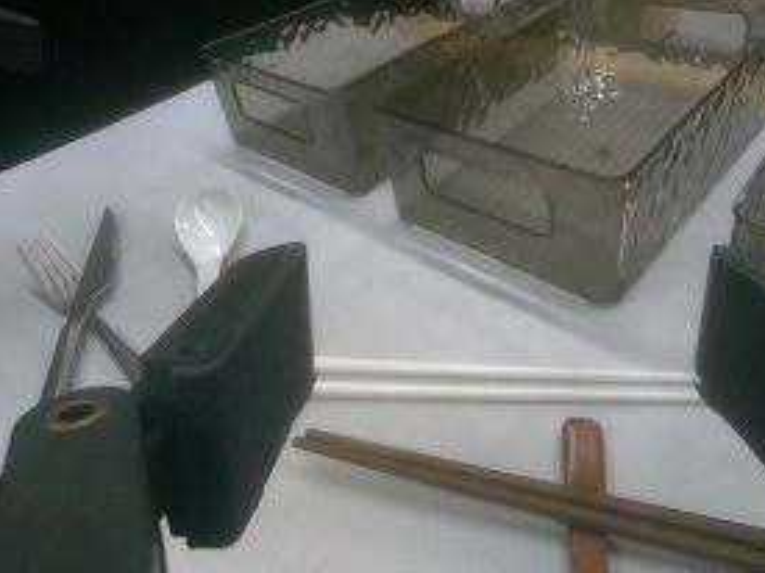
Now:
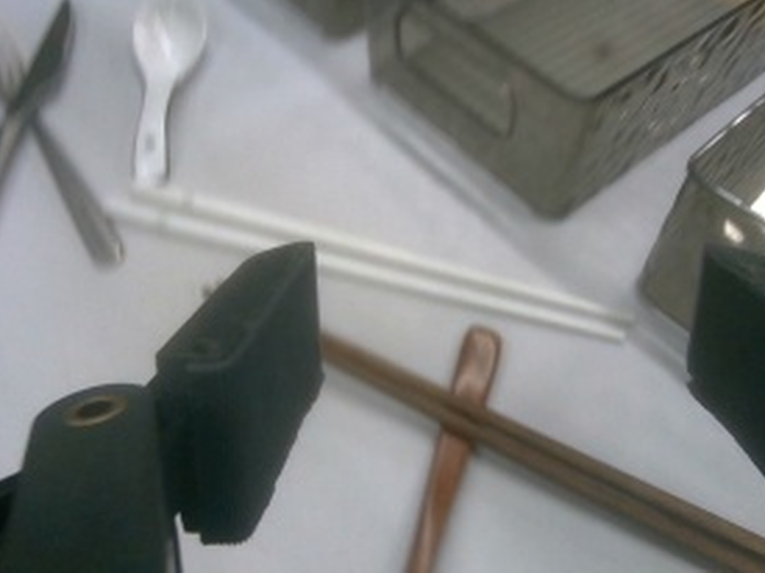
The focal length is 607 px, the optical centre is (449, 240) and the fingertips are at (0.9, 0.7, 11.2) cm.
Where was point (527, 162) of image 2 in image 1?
[572, 255]
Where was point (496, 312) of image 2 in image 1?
[585, 402]
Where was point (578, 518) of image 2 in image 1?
out of view
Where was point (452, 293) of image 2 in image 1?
[535, 393]
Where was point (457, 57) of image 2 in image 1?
[485, 174]
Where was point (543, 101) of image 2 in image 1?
[578, 191]
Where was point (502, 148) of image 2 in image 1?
[545, 248]
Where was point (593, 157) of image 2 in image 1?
[634, 235]
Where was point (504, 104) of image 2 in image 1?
[540, 205]
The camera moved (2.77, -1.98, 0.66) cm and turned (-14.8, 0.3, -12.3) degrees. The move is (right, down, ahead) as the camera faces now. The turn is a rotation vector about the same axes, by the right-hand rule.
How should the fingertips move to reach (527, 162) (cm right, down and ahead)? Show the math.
Same point in image 1: (572, 255)
Lens distortion: small
Corrected for the turn = (572, 255) rotated by (14.8, -0.3, 12.3) degrees = (582, 123)
Shift in x = 582 - 527 = 55 px
Pixels from centre = 582 - 449 = 133 px
Depth = (focal length · move right - pixels from centre · move ahead) / shift = (607 · 2.77 - 133 · 0.66) / 55 = (1681.39 - 87.78) / 55 = 1593.61 / 55 = 29.0 cm
Right of the camera = (x - centre x) · depth / focal length = (527 - 449) · 29.0 / 607 = 3.7 cm
Down from the camera = (y - centre y) · depth / focal length = (162 - 240) · 29.0 / 607 = -3.7 cm
From the fingertips = (right, down, depth) - fingertips = (3.7, -3.7, 29.0) - (0.9, 0.7, 11.2) = (2.8, -4.4, 17.8) cm
Is that point where the fingertips would close? no
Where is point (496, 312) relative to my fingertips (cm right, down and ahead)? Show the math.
Same point in image 1: (585, 402)
Lens distortion: small
Corrected for the turn = (585, 402) rotated by (14.8, -0.3, 12.3) degrees = (557, 266)
Shift in x = 557 - 496 = 61 px
Pixels from centre = 557 - 449 = 108 px
Depth = (focal length · move right - pixels from centre · move ahead) / shift = (607 · 2.77 - 108 · 0.66) / 61 = (1681.39 - 71.28) / 61 = 1610.11 / 61 = 26.4 cm
Right of the camera = (x - centre x) · depth / focal length = (496 - 449) · 26.4 / 607 = 2.0 cm
Down from the camera = (y - centre y) · depth / focal length = (312 - 240) · 26.4 / 607 = 3.1 cm
From the fingertips = (right, down, depth) - fingertips = (2.0, 3.1, 26.4) - (0.9, 0.7, 11.2) = (1.1, 2.4, 15.2) cm
Is that point where the fingertips would close? no
